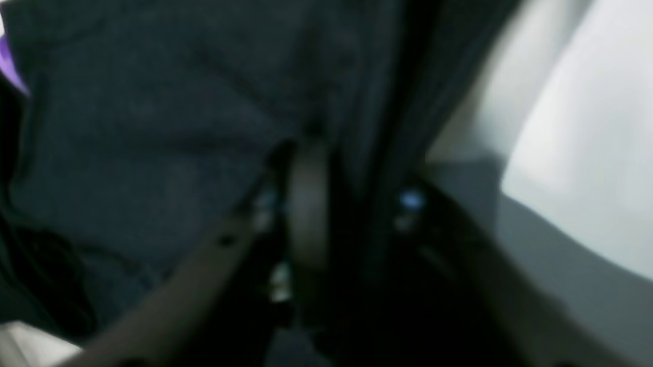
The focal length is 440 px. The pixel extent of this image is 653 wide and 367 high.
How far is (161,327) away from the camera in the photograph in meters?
0.065

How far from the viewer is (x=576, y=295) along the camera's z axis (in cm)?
9.6

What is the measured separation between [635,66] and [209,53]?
4.41 inches

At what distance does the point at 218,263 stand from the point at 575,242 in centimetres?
7.6

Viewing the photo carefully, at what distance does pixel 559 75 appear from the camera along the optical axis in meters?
0.089

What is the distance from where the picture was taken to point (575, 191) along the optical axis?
0.299 feet

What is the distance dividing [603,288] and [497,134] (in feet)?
0.135

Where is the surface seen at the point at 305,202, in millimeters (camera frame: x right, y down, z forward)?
(-4, 4, 92)

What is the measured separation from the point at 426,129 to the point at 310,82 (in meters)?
0.039

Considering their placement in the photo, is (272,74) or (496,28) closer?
(496,28)

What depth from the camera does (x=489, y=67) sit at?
0.090 meters

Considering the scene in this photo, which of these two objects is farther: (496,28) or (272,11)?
(272,11)

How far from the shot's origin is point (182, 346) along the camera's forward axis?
6.1cm

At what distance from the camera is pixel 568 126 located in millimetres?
89

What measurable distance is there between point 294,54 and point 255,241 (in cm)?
6.0

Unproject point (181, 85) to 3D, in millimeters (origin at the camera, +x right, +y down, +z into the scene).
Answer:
(-48, -32, 149)

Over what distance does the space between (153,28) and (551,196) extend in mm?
133

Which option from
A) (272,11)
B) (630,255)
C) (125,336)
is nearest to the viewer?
(125,336)

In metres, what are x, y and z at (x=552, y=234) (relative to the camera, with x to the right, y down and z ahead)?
(0.051, 0.012, 0.096)

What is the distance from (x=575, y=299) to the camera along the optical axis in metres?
0.096

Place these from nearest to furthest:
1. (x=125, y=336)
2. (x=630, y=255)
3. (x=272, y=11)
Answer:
(x=125, y=336), (x=630, y=255), (x=272, y=11)

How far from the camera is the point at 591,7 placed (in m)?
0.082

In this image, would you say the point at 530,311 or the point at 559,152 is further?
the point at 559,152
